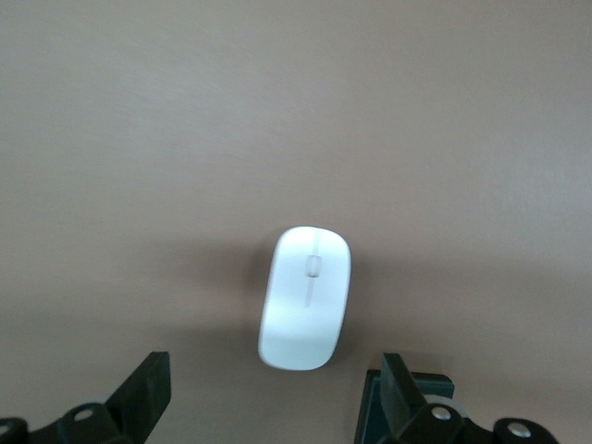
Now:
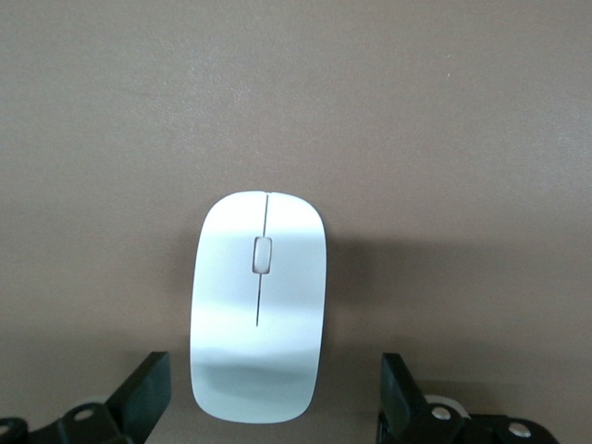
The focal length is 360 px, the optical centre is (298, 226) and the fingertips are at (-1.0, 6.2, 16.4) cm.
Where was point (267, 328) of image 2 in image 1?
[311, 311]
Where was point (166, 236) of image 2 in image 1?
[248, 249]
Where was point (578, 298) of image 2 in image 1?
[491, 304]
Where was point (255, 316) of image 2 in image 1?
[305, 302]
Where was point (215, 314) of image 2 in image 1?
[282, 301]
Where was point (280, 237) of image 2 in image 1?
[324, 256]
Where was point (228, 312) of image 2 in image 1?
[290, 299]
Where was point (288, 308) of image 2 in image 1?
[325, 299]
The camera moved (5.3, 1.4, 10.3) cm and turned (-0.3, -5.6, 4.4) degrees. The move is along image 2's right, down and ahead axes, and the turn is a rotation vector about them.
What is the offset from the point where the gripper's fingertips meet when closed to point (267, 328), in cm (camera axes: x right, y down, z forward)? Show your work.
Match in image 1: (311, 311)
Lens distortion: small
Without the rotation = (311, 311) rotated by (0.3, 5.6, -4.4) degrees = (353, 307)
Disparity in x = 353 - 267 = 86 px
Pixels from centre = 353 - 298 = 55 px
Depth = (focal length * move right - pixels from centre * move ahead) / disparity = (360 * 5.3 - 55 * 10.3) / 86 = (1908 - 566.5) / 86 = 1341.5 / 86 = 15.6 cm
Right of the camera = (x - centre x) * depth / focal length = (267 - 298) * 15.6 / 360 = -1.3 cm
Down from the camera = (y - centre y) * depth / focal length = (328 - 226) * 15.6 / 360 = 4.4 cm
From the fingertips = (right, down, depth) - fingertips = (-1.3, 4.4, 15.6) - (-1.0, 6.2, 16.4) = (-0.3, -1.8, -0.8) cm
Between the fingers? no
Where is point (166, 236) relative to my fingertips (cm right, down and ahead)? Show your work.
Match in image 1: (248, 249)
Lens distortion: small
Without the rotation = (248, 249) rotated by (0.3, 5.6, -4.4) degrees = (285, 249)
Disparity in x = 285 - 166 = 119 px
Pixels from centre = 285 - 298 = -13 px
Depth = (focal length * move right - pixels from centre * move ahead) / disparity = (360 * 5.3 - (-13) * 10.3) / 119 = (1908 - (-133.9)) / 119 = 2041.9 / 119 = 17.2 cm
Right of the camera = (x - centre x) * depth / focal length = (166 - 298) * 17.2 / 360 = -6.3 cm
Down from the camera = (y - centre y) * depth / focal length = (236 - 226) * 17.2 / 360 = 0.5 cm
From the fingertips = (right, down, depth) - fingertips = (-6.3, 0.5, 17.2) - (-1.0, 6.2, 16.4) = (-5.3, -5.7, 0.8) cm
Between the fingers? no
